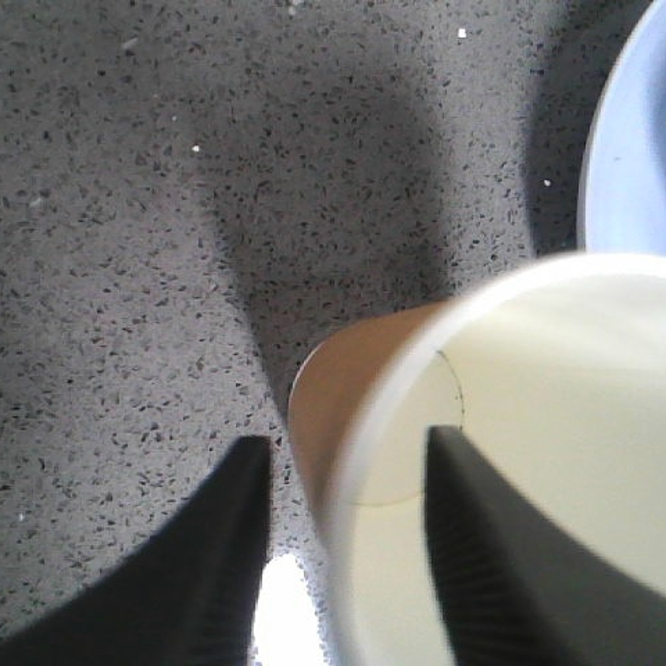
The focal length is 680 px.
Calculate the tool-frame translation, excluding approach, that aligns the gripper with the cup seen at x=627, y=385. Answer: Right by 5.8 centimetres, up by 0.5 centimetres
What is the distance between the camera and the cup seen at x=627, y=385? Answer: 14.1 centimetres
